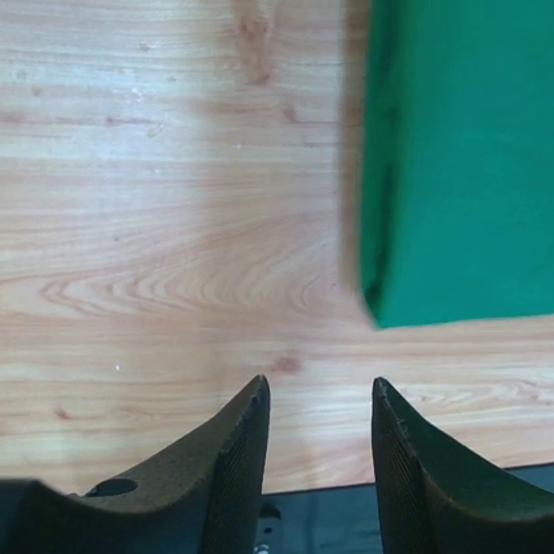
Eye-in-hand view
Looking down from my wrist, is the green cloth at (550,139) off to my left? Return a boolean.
False
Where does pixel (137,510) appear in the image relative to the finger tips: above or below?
Below
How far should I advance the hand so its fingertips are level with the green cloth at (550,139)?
14.3 centimeters
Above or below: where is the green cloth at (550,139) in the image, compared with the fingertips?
Above
